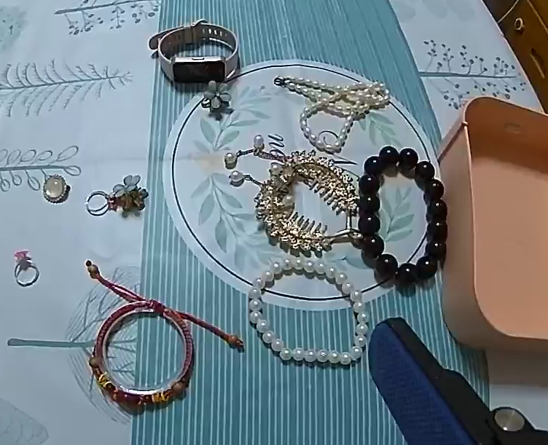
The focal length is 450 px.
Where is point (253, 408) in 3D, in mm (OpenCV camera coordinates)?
(-8, 109, 248)

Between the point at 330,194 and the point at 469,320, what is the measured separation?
126mm

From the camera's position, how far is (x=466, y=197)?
0.276m

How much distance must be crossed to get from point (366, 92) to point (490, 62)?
0.161 m

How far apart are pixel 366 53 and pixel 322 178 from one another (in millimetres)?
141

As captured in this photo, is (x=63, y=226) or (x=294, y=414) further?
(x=63, y=226)

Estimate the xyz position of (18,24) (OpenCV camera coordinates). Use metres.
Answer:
(-0.243, -0.196, 0.356)

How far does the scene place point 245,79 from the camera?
347mm

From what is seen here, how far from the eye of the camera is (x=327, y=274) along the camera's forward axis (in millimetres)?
281

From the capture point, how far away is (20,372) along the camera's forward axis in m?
0.235

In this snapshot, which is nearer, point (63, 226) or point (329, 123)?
point (63, 226)

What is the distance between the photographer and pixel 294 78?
34.8cm

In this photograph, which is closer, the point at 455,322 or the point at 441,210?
the point at 455,322

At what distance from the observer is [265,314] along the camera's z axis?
0.271 metres

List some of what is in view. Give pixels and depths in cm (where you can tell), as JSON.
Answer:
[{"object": "white pearl bracelet", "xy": [307, 312]}, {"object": "black bead bracelet", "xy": [402, 215]}, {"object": "pearl necklace", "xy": [337, 108]}, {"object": "red woven bracelet", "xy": [146, 353]}, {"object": "watch", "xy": [195, 53], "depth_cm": 35.4}, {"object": "blue patterned cloth", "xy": [47, 108], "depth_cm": 31.6}]

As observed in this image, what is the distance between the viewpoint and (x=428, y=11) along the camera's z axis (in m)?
0.413

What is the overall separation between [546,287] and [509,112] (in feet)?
0.442

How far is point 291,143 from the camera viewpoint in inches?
12.79
